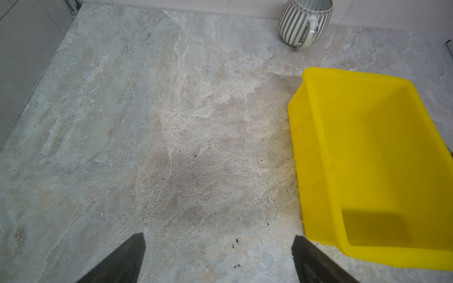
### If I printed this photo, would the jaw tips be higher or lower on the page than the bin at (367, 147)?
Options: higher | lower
lower

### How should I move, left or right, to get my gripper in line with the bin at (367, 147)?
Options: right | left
right

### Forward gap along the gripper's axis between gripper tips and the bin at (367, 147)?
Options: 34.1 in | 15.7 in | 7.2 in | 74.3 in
7.2 in

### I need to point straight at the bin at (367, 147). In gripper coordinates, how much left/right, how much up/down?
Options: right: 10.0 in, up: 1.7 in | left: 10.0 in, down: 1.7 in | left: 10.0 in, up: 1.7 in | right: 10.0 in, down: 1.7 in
right: 10.0 in, down: 1.7 in

